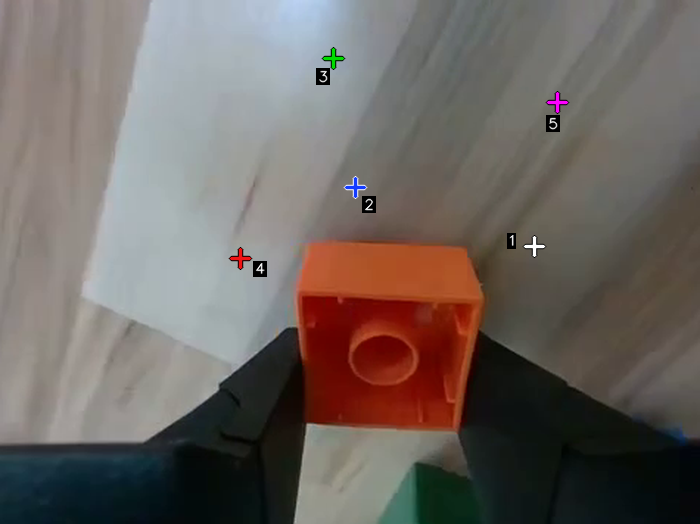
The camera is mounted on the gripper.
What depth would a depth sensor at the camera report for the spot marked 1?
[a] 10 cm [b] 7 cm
[a]
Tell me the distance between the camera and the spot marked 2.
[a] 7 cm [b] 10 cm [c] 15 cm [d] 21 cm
[b]
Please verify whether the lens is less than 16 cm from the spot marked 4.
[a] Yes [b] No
[a]
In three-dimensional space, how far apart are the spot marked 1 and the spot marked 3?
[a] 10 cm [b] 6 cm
[b]
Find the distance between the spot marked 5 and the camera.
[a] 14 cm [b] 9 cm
[b]
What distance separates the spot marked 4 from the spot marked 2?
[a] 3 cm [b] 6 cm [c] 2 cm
[a]
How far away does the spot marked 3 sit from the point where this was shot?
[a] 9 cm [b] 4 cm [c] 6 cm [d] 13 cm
[a]
